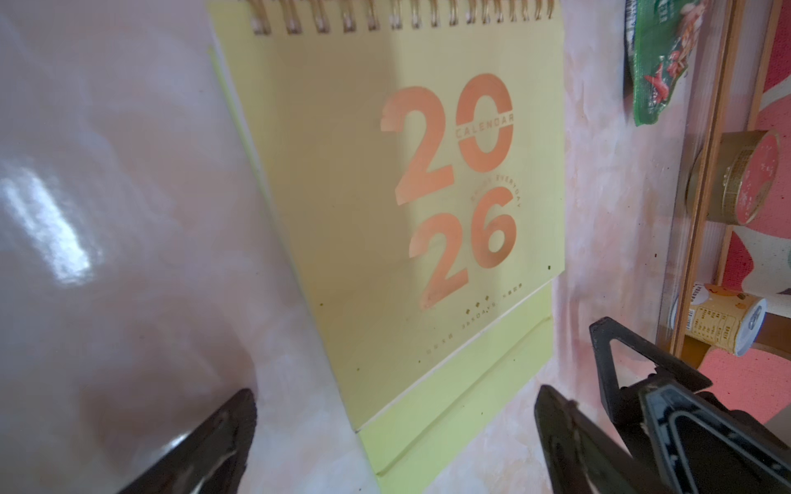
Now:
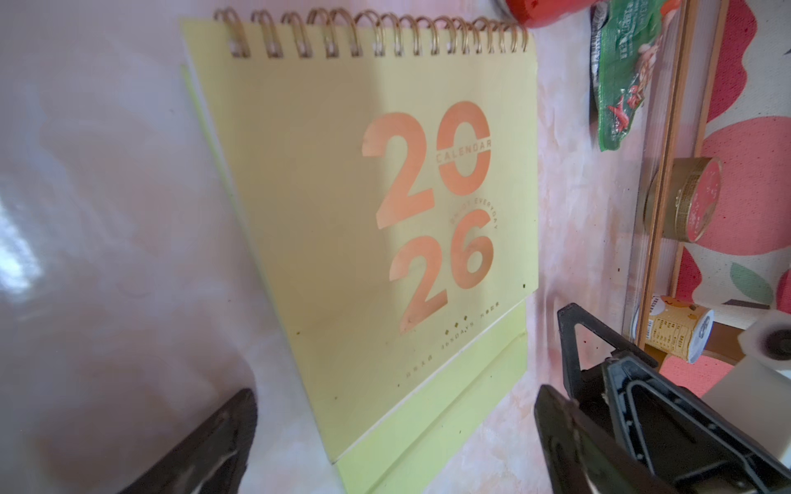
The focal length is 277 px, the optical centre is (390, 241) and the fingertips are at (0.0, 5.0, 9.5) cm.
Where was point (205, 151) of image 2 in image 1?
[233, 130]
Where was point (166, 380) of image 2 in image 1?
[201, 348]
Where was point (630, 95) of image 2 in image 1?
[670, 62]
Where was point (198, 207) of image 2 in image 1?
[227, 183]
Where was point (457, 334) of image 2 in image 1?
[478, 314]
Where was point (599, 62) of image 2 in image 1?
[635, 28]
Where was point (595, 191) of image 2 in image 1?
[630, 170]
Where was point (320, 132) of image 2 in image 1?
[340, 108]
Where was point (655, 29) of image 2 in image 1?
out of view
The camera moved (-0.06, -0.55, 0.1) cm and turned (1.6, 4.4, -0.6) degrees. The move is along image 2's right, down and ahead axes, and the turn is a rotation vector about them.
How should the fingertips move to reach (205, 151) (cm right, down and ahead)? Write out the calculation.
In image 1: (233, 130)
Lens distortion: small
With the camera's turn undone = (233, 130) rotated by (-1.6, -4.4, 0.6) degrees = (207, 132)
Disparity in y = 132 - 151 = -19 px
Pixels from centre = 132 - 241 = -109 px
Depth = (focal length · move down - pixels from centre · move ahead) / disparity = (277 · (-0.55) - (-109) · 0.1) / (-19) = (-152.35 - (-10.9)) / (-19) = -141.45 / (-19) = 7.4 cm
Right of the camera = (x - centre x) · depth / focal length = (205 - 390) · 7.4 / 277 = -4.9 cm
Down from the camera = (y - centre y) · depth / focal length = (151 - 241) · 7.4 / 277 = -2.4 cm
From the fingertips = (right, down, depth) - fingertips = (-4.9, -2.4, 7.4) - (0.0, 5.0, 9.5) = (-4.9, -7.4, -2.1) cm
Would the fingertips close on that exact spot? no
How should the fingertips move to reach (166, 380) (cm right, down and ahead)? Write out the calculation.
In image 1: (201, 348)
Lens distortion: small
With the camera's turn undone = (201, 348) rotated by (-1.6, -4.4, 0.6) degrees = (164, 361)
Disparity in y = 361 - 380 = -19 px
Pixels from centre = 361 - 241 = 120 px
Depth = (focal length · move down - pixels from centre · move ahead) / disparity = (277 · (-0.55) - 120 · 0.1) / (-19) = (-152.35 - 12) / (-19) = -164.35 / (-19) = 8.7 cm
Right of the camera ≈ -7.1 cm
Down from the camera ≈ 4.1 cm
From the fingertips = (right, down, depth) - fingertips = (-7.1, 4.1, 8.7) - (0.0, 5.0, 9.5) = (-7.1, -0.9, -0.8) cm
Would the fingertips close on that exact spot? no
